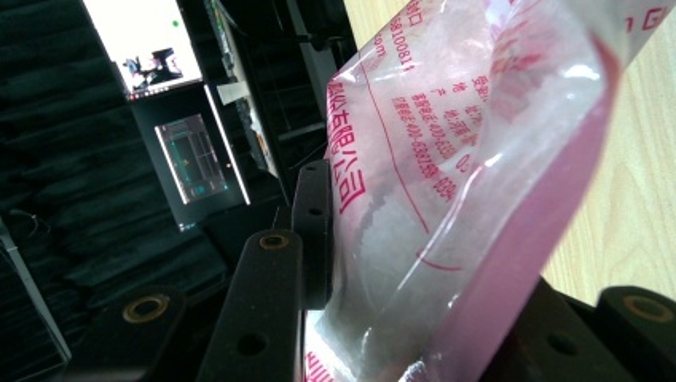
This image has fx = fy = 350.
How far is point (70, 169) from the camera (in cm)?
203.6
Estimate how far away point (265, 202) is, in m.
1.97
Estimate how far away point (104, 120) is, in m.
2.04
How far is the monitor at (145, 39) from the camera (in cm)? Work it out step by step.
Physical size ≈ 37.3 cm
Opposite edges: (107, 52), (184, 26)
Size in pixels = √((184 − 107)² + (52 − 26)²) = 81 px
Distance = focal length × physical size ÷ size in pixels = 350 × 37.3 ÷ 81 = 161.2 cm
